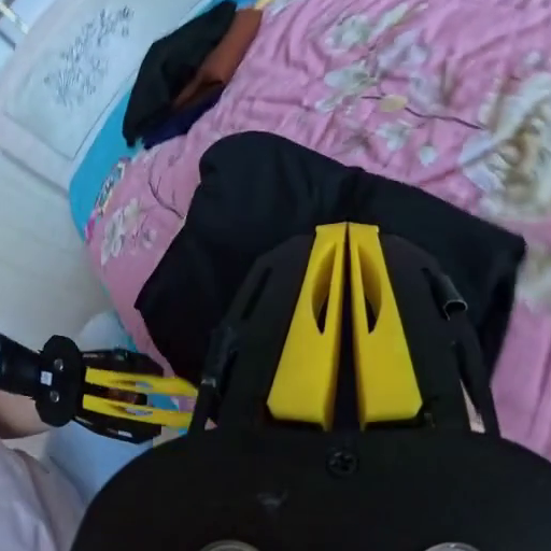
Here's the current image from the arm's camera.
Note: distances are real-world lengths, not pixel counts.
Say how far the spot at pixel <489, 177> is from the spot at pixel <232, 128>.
About 39.7 centimetres apart.
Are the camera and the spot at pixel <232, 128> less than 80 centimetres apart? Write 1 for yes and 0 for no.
1
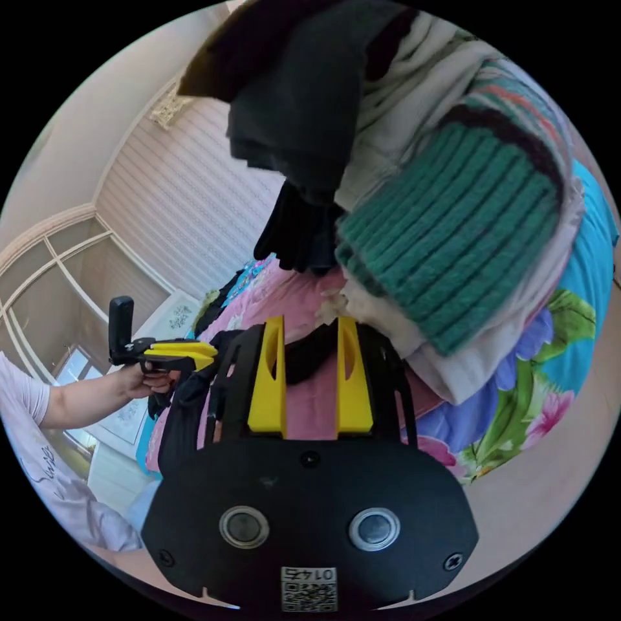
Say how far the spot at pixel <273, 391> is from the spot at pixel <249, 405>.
About 1.2 centimetres apart.
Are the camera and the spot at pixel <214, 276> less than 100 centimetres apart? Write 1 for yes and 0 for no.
0
